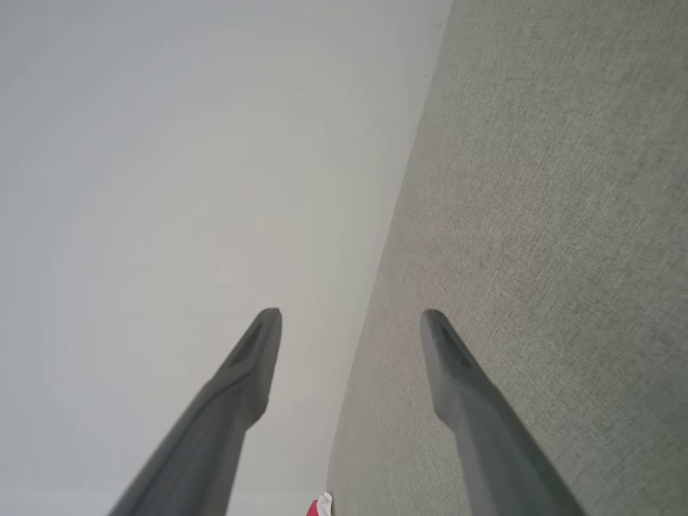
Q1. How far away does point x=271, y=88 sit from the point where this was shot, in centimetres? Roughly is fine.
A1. 50 cm

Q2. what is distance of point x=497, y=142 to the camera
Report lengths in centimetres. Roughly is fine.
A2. 20 cm

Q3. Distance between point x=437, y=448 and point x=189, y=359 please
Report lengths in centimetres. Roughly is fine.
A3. 57 cm

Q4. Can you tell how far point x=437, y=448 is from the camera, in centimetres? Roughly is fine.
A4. 23 cm

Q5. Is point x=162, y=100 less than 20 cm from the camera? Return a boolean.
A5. false

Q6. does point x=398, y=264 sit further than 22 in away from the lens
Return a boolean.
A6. false

